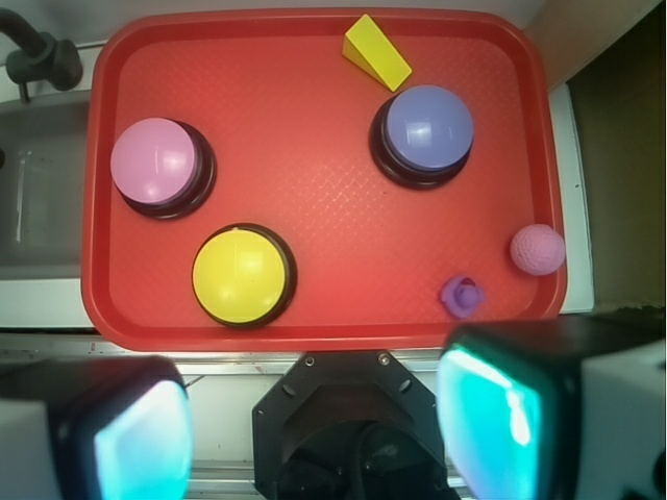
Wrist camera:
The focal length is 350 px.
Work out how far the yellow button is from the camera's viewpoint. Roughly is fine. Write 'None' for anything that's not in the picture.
approximately 26 cm

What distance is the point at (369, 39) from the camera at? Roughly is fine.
approximately 30 cm

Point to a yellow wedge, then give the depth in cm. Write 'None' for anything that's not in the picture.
(376, 50), 30 cm

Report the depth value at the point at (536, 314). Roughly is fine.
approximately 29 cm

